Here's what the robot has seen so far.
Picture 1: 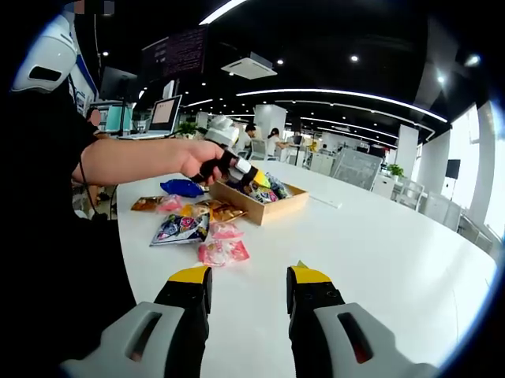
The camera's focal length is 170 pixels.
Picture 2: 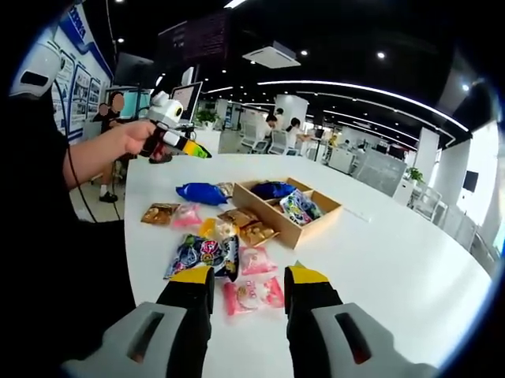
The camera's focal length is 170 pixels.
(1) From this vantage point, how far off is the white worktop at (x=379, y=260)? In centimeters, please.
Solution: 25.4 cm
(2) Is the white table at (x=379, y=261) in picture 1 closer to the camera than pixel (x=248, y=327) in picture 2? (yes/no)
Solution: no
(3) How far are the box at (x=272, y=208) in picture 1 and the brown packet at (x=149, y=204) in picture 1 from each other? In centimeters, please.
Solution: 27.1 cm
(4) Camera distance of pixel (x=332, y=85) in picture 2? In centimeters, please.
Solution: 366.1 cm
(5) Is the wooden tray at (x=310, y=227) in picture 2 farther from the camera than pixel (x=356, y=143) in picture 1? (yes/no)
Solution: no
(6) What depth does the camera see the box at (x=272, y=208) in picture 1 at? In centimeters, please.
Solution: 34.5 cm
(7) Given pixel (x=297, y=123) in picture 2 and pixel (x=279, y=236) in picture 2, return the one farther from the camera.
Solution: pixel (x=297, y=123) in picture 2
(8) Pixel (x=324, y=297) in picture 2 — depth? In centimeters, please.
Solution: 6.1 cm
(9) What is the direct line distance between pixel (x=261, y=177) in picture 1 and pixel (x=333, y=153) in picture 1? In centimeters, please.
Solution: 562.9 cm
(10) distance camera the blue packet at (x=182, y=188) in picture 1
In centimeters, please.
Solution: 39.7 cm
